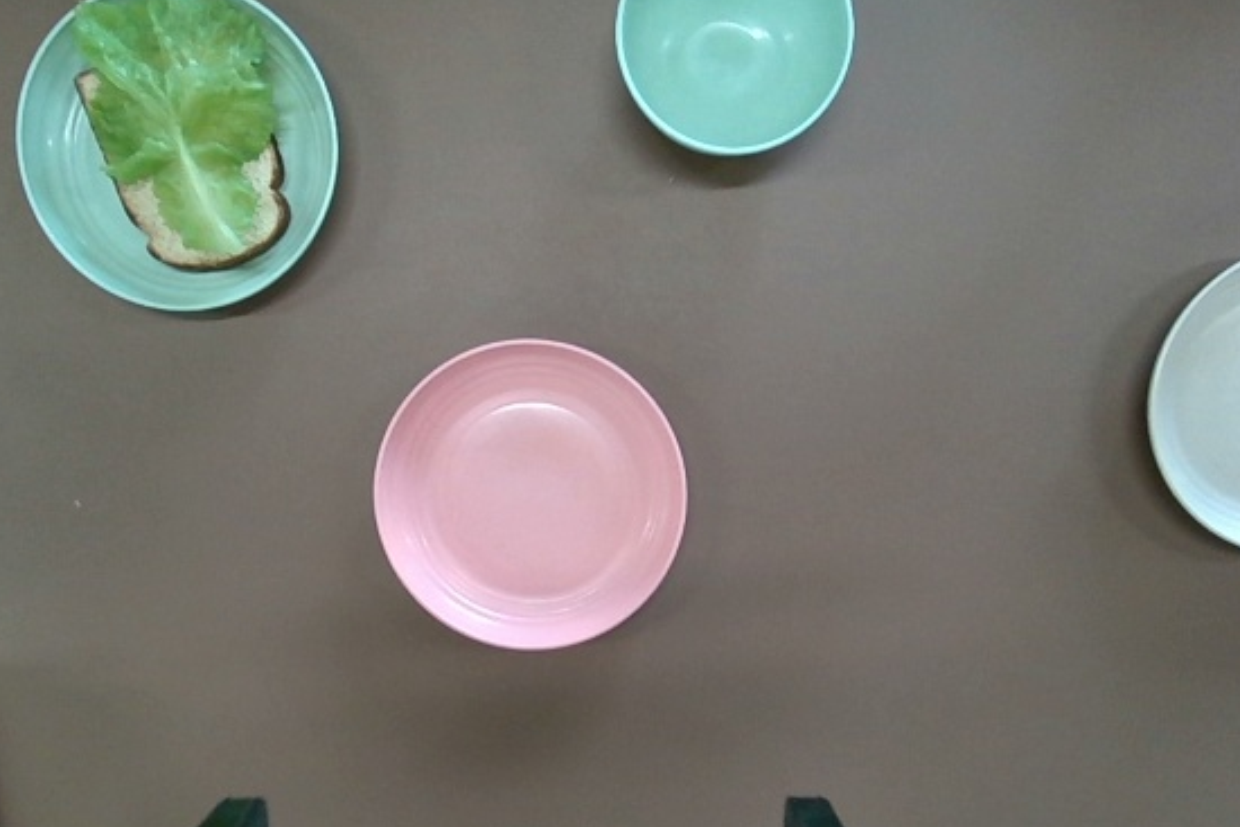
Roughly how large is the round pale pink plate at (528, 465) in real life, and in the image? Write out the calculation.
True size ≈ 19.6 cm
Edge pixels: (375, 494), (686, 494)
Apparent size = 686 − 375 = 311 px
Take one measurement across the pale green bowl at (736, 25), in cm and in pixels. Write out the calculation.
True size ≈ 13.3 cm
Edge pixels: (618, 46), (851, 46)
Apparent size = 851 − 618 = 233 px
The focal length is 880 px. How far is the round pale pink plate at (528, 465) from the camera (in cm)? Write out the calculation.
Depth = focal length × true size / apparent size = 880 × 19.6 / 311 = 55.5 cm
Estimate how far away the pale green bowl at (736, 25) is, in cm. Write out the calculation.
Depth = focal length × true size / apparent size = 880 × 13.3 / 233 = 50.2 cm
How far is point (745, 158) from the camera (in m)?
0.55
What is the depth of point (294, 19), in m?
0.55
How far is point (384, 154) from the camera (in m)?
0.55
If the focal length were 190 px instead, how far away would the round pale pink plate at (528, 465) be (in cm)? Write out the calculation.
Depth = focal length × true size / apparent size = 190 × 19.6 / 311 = 12.0 cm
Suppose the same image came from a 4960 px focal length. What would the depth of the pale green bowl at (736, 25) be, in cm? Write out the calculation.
Depth = focal length × true size / apparent size = 4960 × 13.3 / 233 = 283.1 cm
